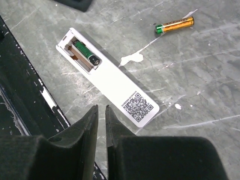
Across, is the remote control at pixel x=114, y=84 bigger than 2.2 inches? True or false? false
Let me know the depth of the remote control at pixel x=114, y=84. 7.7 inches
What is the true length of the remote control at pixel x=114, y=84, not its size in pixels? 5.9 inches
